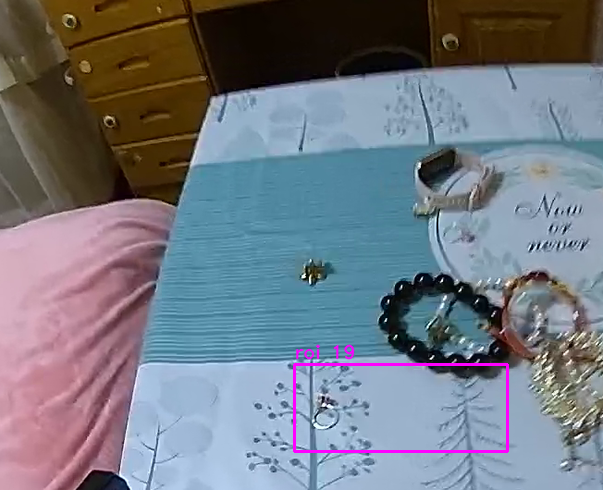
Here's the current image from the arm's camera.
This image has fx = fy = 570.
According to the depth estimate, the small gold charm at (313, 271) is 45.2 centimeters from the camera.
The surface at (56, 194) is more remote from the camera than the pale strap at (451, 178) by 90.2 centimeters.
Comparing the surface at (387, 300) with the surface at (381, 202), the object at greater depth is the surface at (381, 202).
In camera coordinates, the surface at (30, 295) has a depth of 69.6 centimeters.
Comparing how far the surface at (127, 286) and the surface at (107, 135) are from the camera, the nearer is the surface at (127, 286).
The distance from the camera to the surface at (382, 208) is 48.5 centimeters.
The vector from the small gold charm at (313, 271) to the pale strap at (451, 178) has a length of 15.4 centimeters.
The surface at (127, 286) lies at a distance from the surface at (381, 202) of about 36.2 centimeters.
